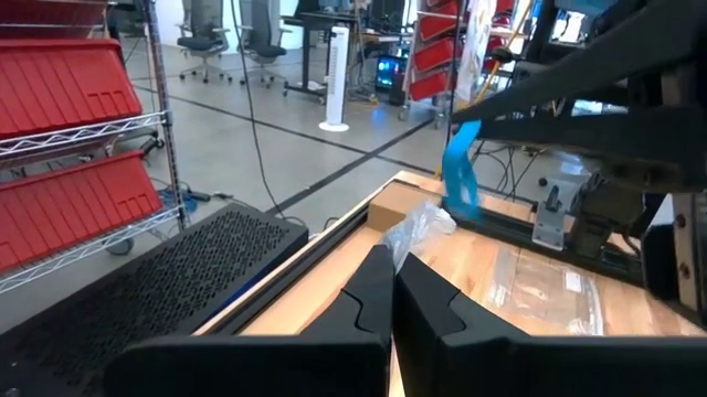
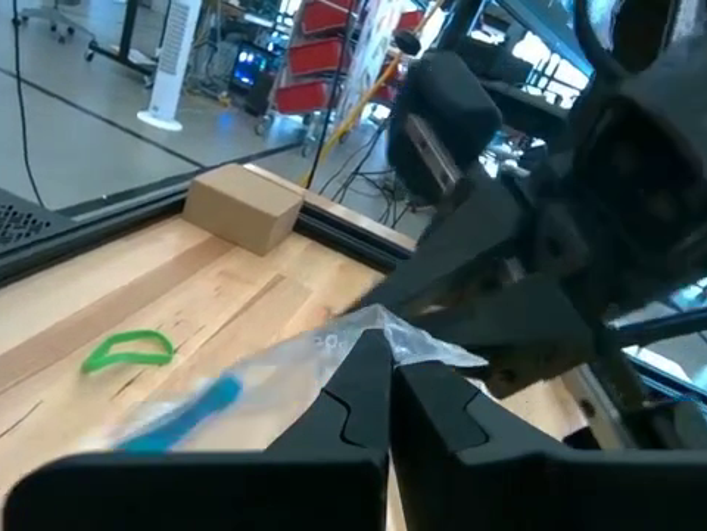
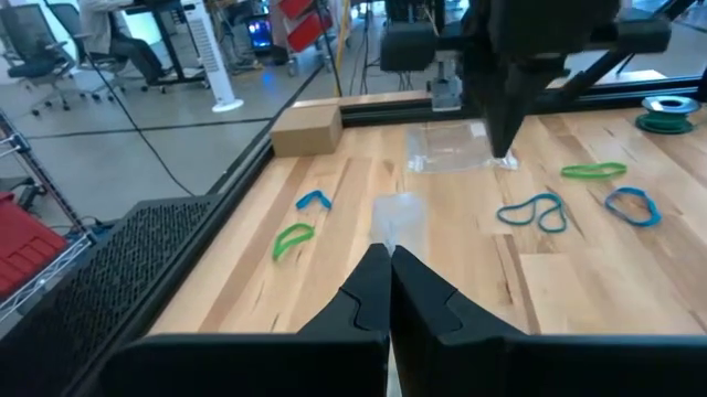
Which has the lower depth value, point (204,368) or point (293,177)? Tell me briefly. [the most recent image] Point (204,368), by the look of it.
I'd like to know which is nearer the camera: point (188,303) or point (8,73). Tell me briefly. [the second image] Point (188,303), I think.
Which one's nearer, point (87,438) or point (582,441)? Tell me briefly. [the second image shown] It's point (582,441).
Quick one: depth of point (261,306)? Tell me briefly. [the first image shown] Around 45 centimetres.
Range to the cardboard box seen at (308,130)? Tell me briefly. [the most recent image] I'd estimate 59 centimetres.
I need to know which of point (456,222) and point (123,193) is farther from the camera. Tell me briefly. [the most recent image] I'd go with point (123,193).
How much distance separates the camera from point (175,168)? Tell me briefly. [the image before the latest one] Maybe 260 centimetres.
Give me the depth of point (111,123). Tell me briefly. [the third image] Somewhere near 356 centimetres.
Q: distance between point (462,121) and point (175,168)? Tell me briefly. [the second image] Straight line: 267 centimetres.
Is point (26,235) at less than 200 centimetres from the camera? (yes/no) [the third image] yes
